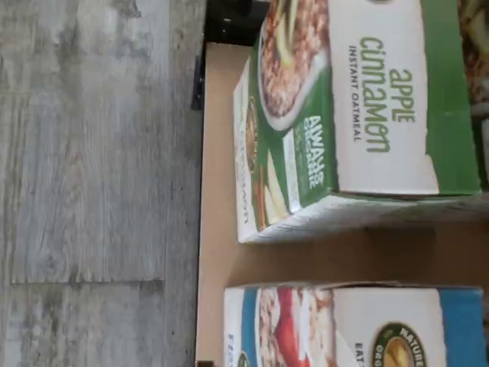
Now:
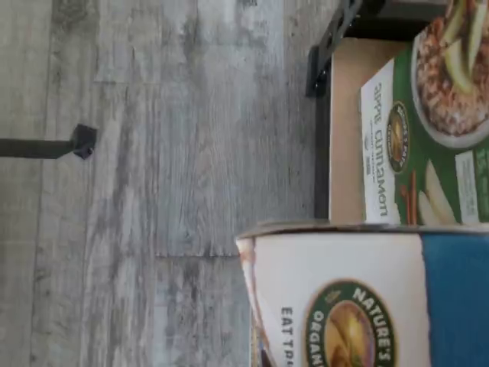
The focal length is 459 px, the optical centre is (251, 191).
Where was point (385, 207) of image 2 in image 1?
[247, 213]
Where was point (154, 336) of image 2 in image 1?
out of view
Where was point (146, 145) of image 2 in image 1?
[8, 158]
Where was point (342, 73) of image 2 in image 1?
[216, 79]
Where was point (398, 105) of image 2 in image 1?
[251, 100]
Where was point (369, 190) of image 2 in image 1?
[238, 199]
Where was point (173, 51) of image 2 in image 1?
[47, 60]
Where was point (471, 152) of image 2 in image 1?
[292, 130]
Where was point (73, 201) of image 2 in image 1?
out of view
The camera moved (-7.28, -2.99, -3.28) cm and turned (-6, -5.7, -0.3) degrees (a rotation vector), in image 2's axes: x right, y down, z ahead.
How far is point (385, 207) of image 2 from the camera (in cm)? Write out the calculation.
Same point in image 1: (247, 213)
Lens distortion: small
With the camera's turn undone = (247, 213) rotated by (6, 5.7, 0.3) degrees = (293, 165)
Parallax in x = 293 − 385 = -92 px
Pixels from centre = 293 − 251 = 42 px
Depth = (focal length × move right − pixels from centre × move ahead) / parallax = (459 × (-7.28) − 42 × (-3.28)) / (-92) = (-3341.52 − (-137.76)) / (-92) = -3203.76 / (-92) = 34.8 cm
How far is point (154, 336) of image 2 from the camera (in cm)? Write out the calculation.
Same point in image 1: out of view, so can't triangulate
Depth by eye ≈ 45.6 cm
